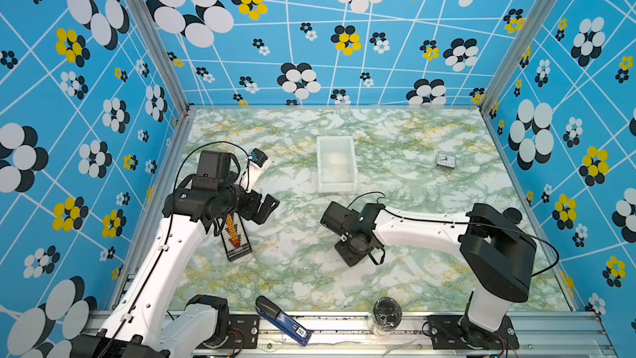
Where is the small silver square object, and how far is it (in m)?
(446, 159), 1.042 m
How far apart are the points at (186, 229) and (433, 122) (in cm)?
95.7
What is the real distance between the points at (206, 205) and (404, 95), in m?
0.928
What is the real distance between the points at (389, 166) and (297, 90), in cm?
45.1
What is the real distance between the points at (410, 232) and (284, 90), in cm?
79.9
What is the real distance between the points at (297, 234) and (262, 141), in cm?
36.7
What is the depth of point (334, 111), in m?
1.216
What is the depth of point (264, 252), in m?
0.879
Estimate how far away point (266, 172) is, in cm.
104.3
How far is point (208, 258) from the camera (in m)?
0.865
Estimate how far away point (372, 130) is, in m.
1.158
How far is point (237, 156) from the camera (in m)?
1.082
